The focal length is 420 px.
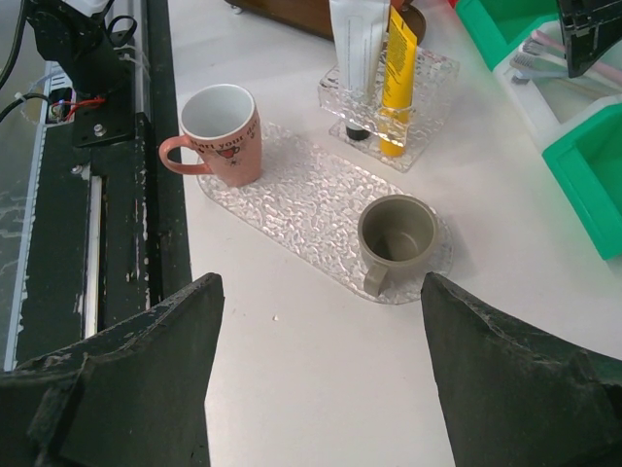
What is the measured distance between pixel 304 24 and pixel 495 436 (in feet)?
1.799

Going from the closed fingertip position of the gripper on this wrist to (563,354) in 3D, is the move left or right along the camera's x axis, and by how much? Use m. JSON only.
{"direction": "right", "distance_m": 0.043}

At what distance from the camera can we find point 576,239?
38.4 cm

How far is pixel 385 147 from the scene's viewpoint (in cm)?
44.4

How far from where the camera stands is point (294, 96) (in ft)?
1.663

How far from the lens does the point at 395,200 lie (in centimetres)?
35.8

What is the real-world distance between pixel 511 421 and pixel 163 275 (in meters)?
0.388

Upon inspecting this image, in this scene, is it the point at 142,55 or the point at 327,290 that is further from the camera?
the point at 142,55

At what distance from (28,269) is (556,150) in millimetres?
523

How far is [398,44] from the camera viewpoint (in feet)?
1.103

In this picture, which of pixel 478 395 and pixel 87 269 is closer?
pixel 478 395

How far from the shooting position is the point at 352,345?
0.357m

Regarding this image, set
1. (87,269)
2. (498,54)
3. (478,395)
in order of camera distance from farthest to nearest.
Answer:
(498,54) > (87,269) > (478,395)

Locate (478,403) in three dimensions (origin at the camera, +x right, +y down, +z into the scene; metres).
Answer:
(0.038, 0.039, 0.094)

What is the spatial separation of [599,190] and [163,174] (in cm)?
44.0

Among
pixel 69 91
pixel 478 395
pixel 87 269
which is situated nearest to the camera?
pixel 478 395

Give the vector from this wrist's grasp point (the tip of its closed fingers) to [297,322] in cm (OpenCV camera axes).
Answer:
(-1.5, 6.2, 22.2)

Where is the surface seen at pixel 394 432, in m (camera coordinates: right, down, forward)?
(0.065, 0.154, 0.321)

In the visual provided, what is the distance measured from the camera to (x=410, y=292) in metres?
0.373

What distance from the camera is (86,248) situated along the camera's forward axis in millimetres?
424

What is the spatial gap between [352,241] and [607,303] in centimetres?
23.1

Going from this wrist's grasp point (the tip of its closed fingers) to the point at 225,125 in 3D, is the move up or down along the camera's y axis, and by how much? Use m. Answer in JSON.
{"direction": "up", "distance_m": 0.122}

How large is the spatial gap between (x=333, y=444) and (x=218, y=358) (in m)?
0.119

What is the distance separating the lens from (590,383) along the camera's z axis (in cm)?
5.5

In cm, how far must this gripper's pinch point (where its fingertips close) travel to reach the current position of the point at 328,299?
23.4

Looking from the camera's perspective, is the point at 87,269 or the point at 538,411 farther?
the point at 87,269

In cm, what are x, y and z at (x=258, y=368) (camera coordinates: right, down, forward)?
(-4.5, 11.4, 35.6)
